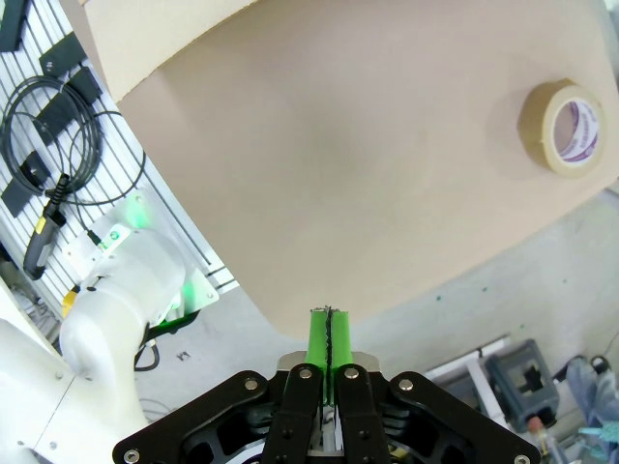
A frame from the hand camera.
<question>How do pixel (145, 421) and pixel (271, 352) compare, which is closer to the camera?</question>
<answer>Pixel (145, 421)</answer>
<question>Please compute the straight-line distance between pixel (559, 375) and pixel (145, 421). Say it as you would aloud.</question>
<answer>Two hundred fifty-eight centimetres</answer>
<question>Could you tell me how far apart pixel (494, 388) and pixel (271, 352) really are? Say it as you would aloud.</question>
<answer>One hundred twenty-three centimetres</answer>
